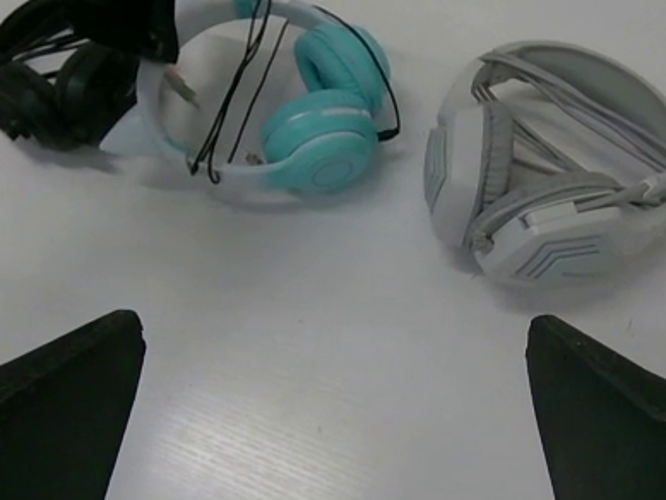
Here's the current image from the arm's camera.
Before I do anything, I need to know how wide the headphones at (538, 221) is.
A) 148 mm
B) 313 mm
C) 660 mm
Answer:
A
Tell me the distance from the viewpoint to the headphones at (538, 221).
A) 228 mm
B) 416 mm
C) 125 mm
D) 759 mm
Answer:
B
